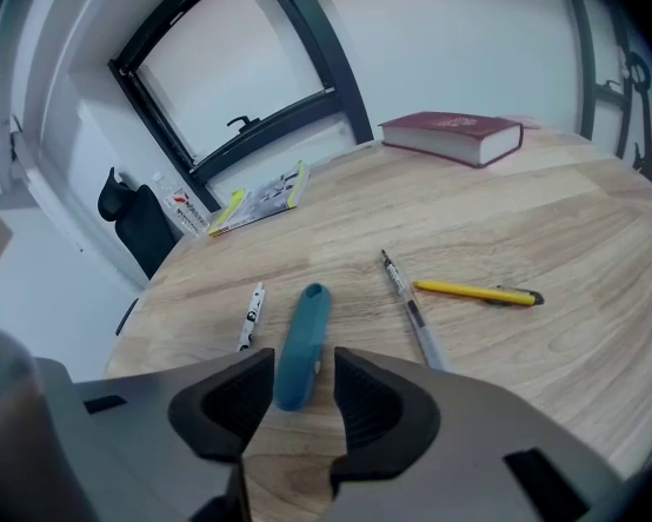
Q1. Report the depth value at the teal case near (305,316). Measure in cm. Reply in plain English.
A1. I'd say 14.3 centimeters.

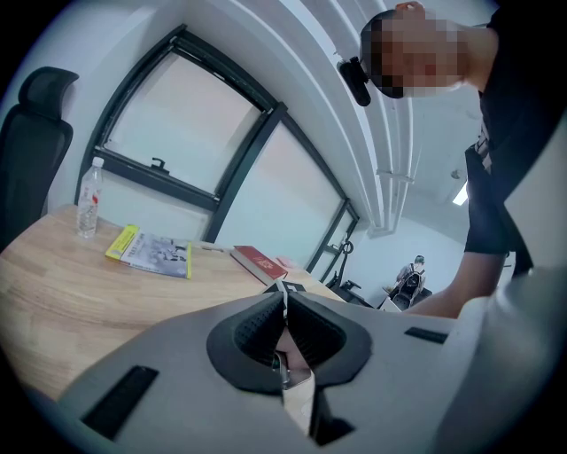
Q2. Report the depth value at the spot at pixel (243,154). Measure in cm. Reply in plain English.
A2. I'd say 85.4 centimeters.

